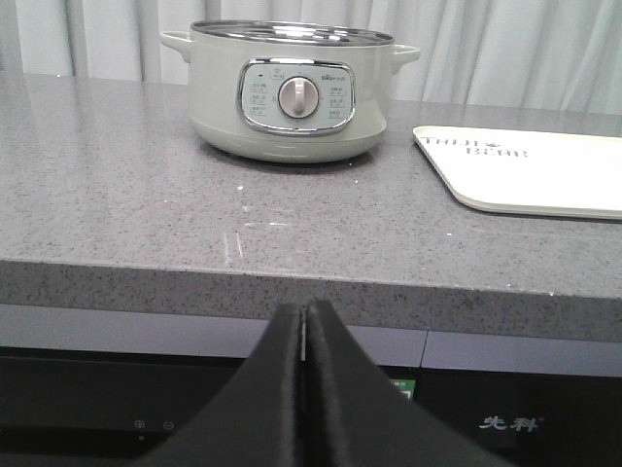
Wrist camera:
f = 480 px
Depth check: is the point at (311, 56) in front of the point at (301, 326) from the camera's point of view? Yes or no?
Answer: no
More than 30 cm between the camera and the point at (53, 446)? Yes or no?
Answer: yes
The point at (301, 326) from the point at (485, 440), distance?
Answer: Roughly 40.2 cm.
